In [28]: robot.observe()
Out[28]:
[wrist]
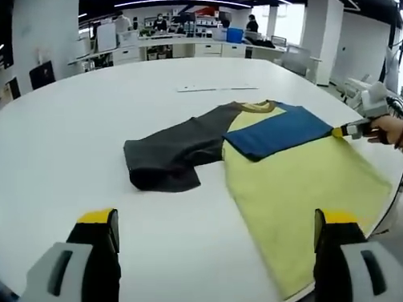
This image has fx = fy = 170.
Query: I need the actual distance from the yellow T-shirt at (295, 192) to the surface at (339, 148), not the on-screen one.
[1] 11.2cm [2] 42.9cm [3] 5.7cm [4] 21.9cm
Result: 4
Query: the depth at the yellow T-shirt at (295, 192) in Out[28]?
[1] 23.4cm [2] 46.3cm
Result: 1
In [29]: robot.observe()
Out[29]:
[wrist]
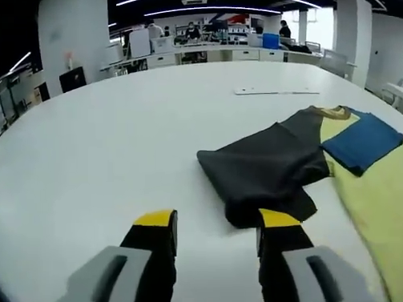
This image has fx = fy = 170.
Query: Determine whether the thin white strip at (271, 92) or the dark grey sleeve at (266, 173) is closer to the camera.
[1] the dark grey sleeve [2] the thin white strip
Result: 1
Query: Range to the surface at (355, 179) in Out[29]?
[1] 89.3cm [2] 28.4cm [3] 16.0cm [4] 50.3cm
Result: 3
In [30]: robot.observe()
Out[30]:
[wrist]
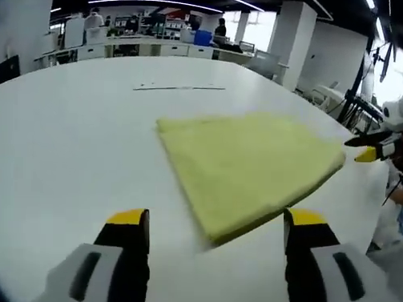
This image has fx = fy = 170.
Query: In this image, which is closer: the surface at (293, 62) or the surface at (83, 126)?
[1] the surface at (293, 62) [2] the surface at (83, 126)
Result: 2
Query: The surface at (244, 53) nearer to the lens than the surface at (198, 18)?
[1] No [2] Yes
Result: 2
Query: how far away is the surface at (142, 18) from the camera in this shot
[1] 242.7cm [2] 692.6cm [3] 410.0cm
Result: 3
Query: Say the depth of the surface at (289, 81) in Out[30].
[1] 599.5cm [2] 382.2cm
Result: 2
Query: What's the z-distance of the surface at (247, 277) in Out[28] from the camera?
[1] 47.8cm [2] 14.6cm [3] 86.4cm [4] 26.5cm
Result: 2
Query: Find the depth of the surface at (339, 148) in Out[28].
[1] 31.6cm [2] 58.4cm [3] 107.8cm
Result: 1
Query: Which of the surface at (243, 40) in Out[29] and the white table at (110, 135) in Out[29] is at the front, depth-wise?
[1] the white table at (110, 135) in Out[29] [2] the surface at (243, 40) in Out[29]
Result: 1
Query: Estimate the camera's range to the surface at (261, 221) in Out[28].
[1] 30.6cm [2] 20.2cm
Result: 2
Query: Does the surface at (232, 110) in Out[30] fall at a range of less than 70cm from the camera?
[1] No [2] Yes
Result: 2
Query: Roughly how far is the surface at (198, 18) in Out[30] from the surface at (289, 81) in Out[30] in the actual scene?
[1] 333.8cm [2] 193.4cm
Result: 1
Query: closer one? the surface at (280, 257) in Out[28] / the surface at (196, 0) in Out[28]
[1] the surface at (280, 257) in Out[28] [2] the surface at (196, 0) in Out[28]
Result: 1
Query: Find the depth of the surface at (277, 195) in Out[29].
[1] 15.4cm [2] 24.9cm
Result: 1
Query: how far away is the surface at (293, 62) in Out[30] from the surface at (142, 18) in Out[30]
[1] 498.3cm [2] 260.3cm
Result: 1
